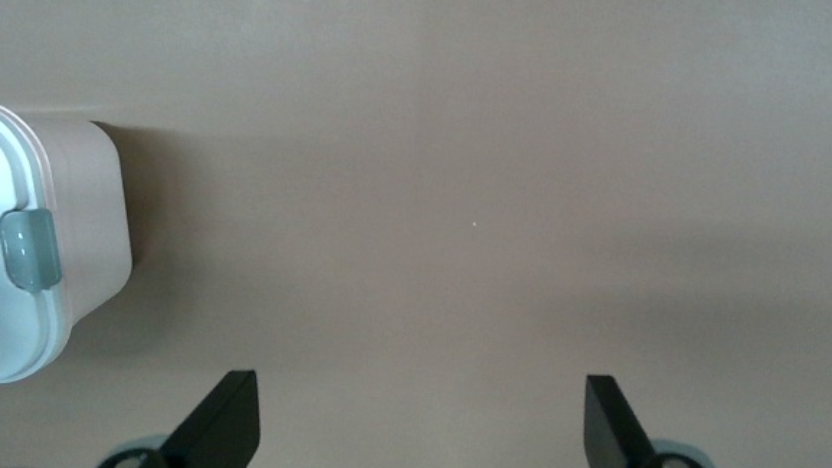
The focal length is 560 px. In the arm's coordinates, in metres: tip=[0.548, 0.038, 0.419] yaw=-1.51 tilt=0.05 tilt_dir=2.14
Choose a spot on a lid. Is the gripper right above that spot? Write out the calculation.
Lid: pixel (33, 329)
Going straight down, the gripper lands at: (467, 187)
Offset right in the picture ≈ -0.349 m
Offset up in the picture ≈ -0.091 m
Picture right, in the arm's axes = (cos(yaw), sin(yaw)) = (cos(-1.51), sin(-1.51)) = (0.061, -0.998)
Picture up, in the arm's axes = (-sin(yaw), cos(yaw)) = (0.998, 0.061)
Move = offset right × picture right + offset up × picture up = -0.349 × (0.061, -0.998) + (-0.091) × (0.998, 0.061) = (-0.112, 0.343) m
Target = tip + move = (0.548, 0.038) + (-0.112, 0.343) = (0.436, 0.381) m
Length of the move = √((-0.112)² + 0.343²) = 0.361 m
Lined up (within 0.02 m)? 0.361 ≥ 0.02, so no
